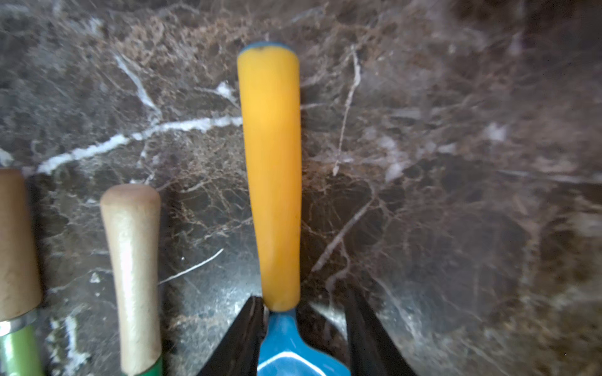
- How far ahead, along the approach direction, is the yellow handle seen at (268, 63) from the gripper fingers?
- Around 2.8 cm.
- How would you describe where the wooden handle seen at (130, 202) is, relative to the fingers, on all three gripper axes?
- 7.8 cm to the left, 4.2 cm up, 1.6 cm forward.
- For alignment with the yellow handle seen at (268, 63), is a rightward move of the end effector required? Return a boolean.
- False
- From the gripper's perspective, how far above or below its aim is the yellow handle seen at (268, 63)?
- 9.2 cm up.
